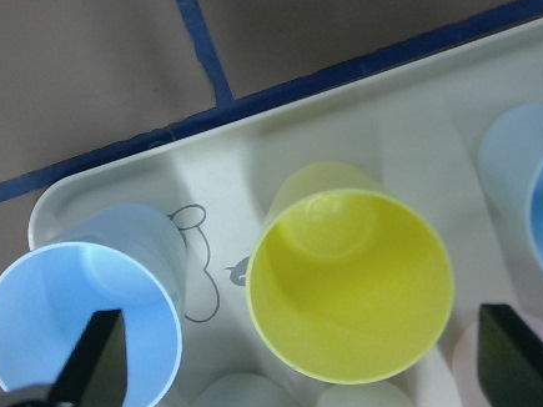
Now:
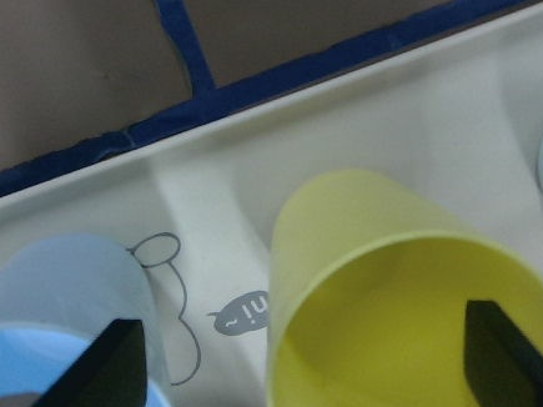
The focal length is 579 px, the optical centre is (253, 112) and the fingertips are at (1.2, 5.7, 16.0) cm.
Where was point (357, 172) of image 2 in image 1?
[335, 164]
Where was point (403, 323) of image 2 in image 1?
[365, 276]
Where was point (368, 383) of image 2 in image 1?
[333, 313]
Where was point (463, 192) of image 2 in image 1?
[420, 184]
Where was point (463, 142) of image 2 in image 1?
[420, 146]
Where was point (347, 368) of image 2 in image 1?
[319, 303]
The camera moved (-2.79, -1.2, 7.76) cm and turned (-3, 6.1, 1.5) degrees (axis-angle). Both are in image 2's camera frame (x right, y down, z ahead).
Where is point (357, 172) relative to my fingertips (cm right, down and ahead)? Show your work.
Same point in image 1: (335, 164)
Lens distortion: small
With the camera's turn undone = (335, 164) rotated by (3, -6.1, -1.5) degrees = (274, 132)
Disparity in x = 274 - 357 = -83 px
Pixels from centre = 274 - 253 = 21 px
Depth = (focal length * move right - pixels from centre * move ahead) / disparity = (579 * (-2.79) - 21 * 7.76) / (-83) = (-1615.41 - 162.96) / (-83) = -1778.37 / (-83) = 21.4 cm
Right of the camera = (x - centre x) * depth / focal length = (357 - 253) * 21.4 / 579 = 3.8 cm
Down from the camera = (y - centre y) * depth / focal length = (172 - 112) * 21.4 / 579 = 2.2 cm
From the fingertips = (right, down, depth) - fingertips = (3.8, 2.2, 21.4) - (1.2, 5.7, 16.0) = (2.6, -3.5, 5.4) cm
Between the fingers? no
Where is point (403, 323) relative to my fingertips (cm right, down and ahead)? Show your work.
Same point in image 1: (365, 276)
Lens distortion: small
With the camera's turn undone = (365, 276) rotated by (3, -6.1, -1.5) degrees = (305, 239)
Disparity in x = 305 - 403 = -98 px
Pixels from centre = 305 - 253 = 52 px
Depth = (focal length * move right - pixels from centre * move ahead) / disparity = (579 * (-2.79) - 52 * 7.76) / (-98) = (-1615.41 - 403.52) / (-98) = -2018.93 / (-98) = 20.6 cm
Right of the camera = (x - centre x) * depth / focal length = (403 - 253) * 20.6 / 579 = 5.3 cm
Down from the camera = (y - centre y) * depth / focal length = (323 - 112) * 20.6 / 579 = 7.5 cm
From the fingertips = (right, down, depth) - fingertips = (5.3, 7.5, 20.6) - (1.2, 5.7, 16.0) = (4.1, 1.8, 4.6) cm
Between the fingers? no
